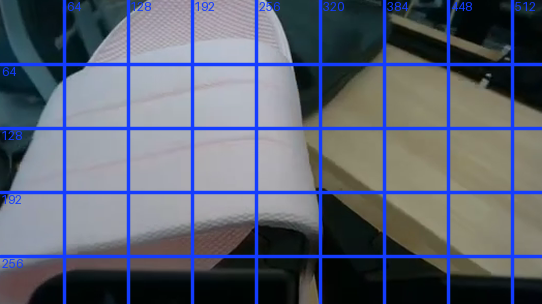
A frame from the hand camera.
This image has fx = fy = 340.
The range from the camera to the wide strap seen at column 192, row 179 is eight centimetres.
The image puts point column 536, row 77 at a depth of sixty centimetres.
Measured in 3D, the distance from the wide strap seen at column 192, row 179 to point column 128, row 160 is two centimetres.
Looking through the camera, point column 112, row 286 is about three centimetres away.
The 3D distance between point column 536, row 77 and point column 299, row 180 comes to seventy-one centimetres.
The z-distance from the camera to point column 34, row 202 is nine centimetres.
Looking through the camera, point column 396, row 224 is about twenty-one centimetres away.
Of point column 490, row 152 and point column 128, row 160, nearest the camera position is point column 128, row 160.
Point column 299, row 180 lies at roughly nine centimetres from the camera.
